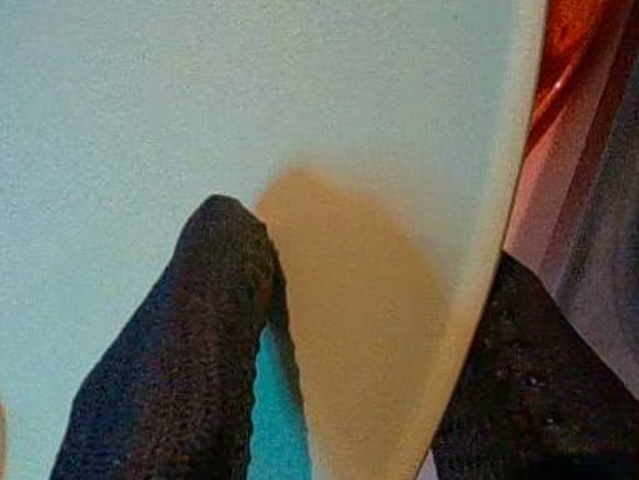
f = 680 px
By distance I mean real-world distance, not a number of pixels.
**Question:** How much is the distance from point column 380, row 422 to point column 49, row 234?
**Answer:** 105 mm

**Question:** how far away is point column 490, row 100 from the camera in this shot
**Answer:** 76 mm

**Question:** Does the camera see point column 215, row 292 at a greater distance than point column 14, row 474? Yes or no?
**Answer:** No

**Question:** What depth would a depth sensor at the camera report for point column 380, row 422?
**Answer:** 83 mm

**Question:** Between point column 396, row 114 and point column 49, row 234, what's closest to the camera?
**Answer:** Point column 396, row 114

**Question:** What's the camera's distance to point column 102, row 17?
**Answer:** 151 mm

